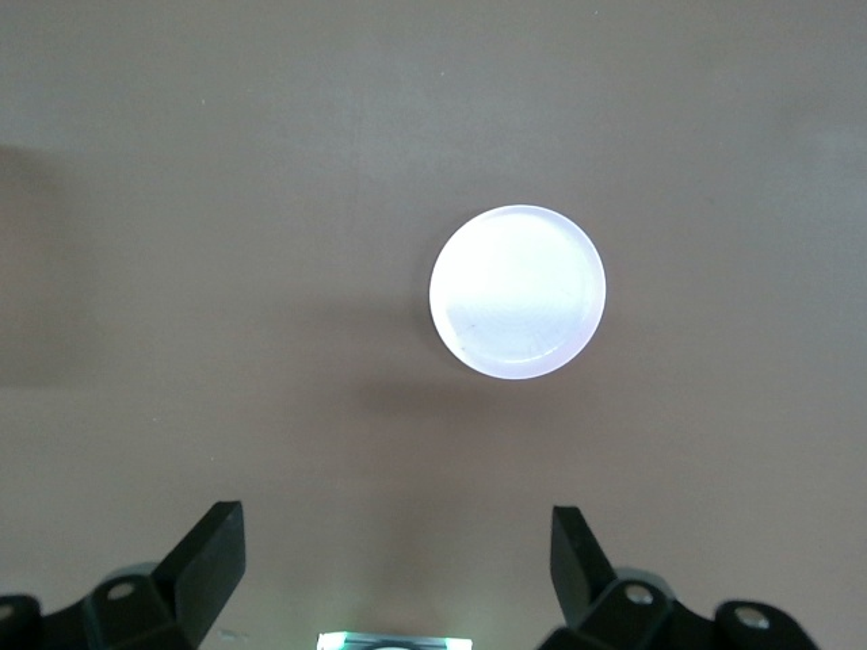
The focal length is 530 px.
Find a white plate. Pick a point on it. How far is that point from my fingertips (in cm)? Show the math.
Where the fingertips would meet: pixel (402, 517), depth ≈ 16.4 cm
White plate: pixel (519, 274), depth ≈ 56.2 cm
Ahead = object depth − fingertip depth = 56.2 − 16.4 = 39.8 cm
Right of the fingertips ≈ 9.9 cm
Down from the fingertips ≈ -11.6 cm
Straight-line distance = √(ahead² + right² + down²) = √(39.8² + 9.9² + (-11.6)²) = 42.6 cm
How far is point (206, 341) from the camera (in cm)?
57.6
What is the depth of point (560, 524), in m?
0.140
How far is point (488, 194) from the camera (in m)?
0.546
